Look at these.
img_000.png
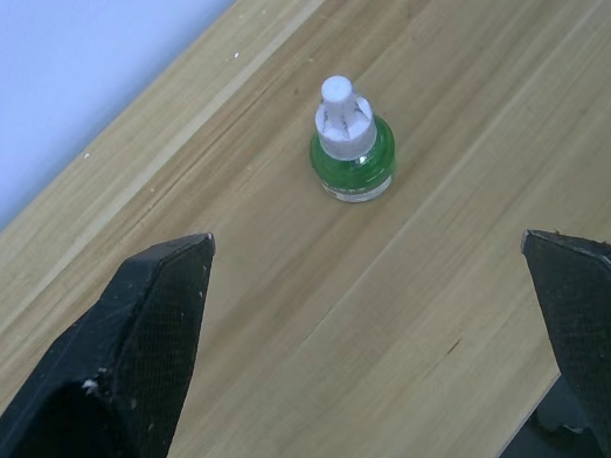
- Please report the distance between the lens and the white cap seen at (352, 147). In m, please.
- About 0.24 metres.
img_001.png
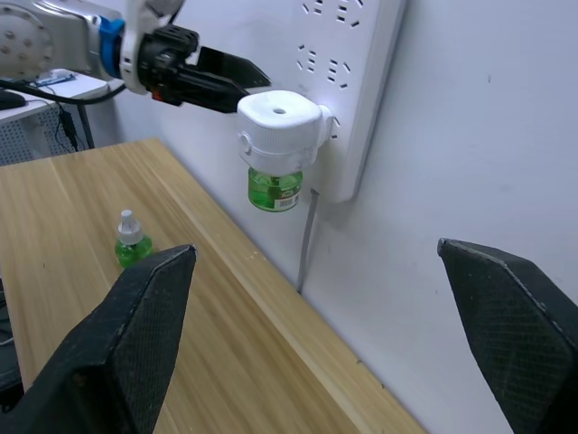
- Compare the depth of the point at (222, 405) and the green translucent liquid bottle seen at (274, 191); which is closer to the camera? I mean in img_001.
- The green translucent liquid bottle seen at (274, 191).
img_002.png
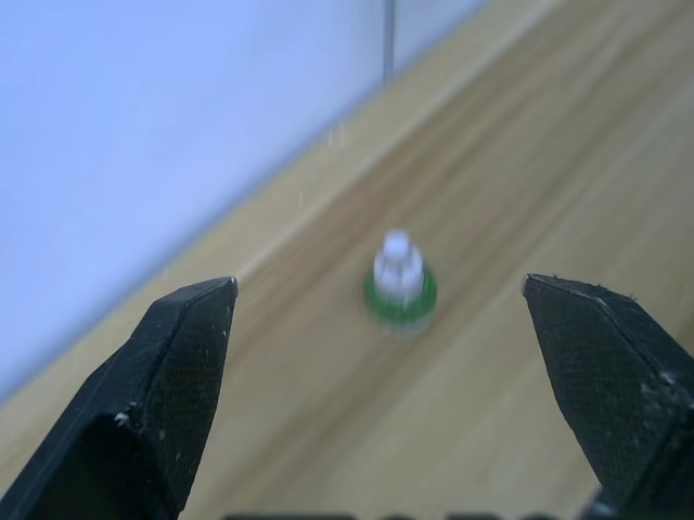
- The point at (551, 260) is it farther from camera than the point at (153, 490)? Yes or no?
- Yes.
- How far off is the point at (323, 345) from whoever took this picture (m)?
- About 0.31 metres.
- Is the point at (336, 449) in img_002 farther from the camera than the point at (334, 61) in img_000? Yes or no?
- No.
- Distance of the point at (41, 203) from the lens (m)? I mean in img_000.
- About 0.36 metres.
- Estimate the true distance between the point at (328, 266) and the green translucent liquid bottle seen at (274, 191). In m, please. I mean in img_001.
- About 0.21 metres.
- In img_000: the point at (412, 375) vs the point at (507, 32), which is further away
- The point at (507, 32).
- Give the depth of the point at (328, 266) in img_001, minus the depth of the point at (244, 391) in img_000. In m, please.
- 0.18 metres.
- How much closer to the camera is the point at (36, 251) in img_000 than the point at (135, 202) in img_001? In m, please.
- 0.25 metres.
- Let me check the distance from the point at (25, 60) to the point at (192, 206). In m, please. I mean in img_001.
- About 0.36 metres.
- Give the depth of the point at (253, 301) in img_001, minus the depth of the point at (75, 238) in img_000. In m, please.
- 0.13 metres.
